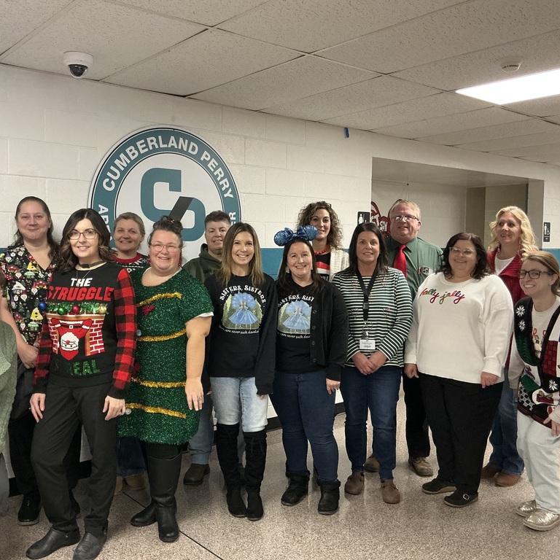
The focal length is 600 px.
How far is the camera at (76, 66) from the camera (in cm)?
320.0
